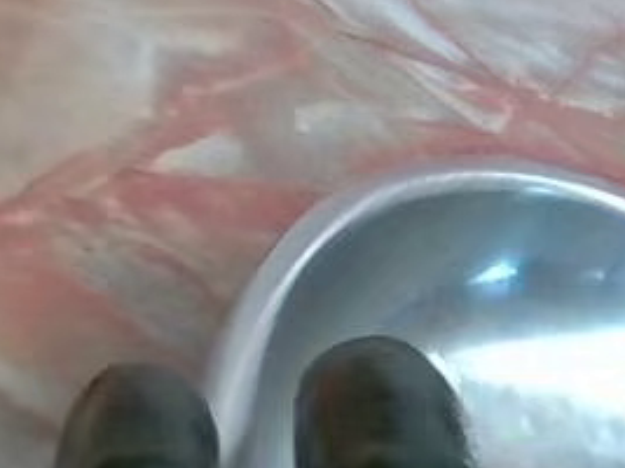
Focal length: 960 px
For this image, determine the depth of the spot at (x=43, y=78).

Around 223 mm.

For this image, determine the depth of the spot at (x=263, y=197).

Around 227 mm.

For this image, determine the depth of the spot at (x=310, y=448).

Around 95 mm.

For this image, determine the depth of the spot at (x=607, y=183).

Around 327 mm.

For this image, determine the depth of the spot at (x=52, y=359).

Around 160 mm.

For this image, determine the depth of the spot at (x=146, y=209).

Around 203 mm.

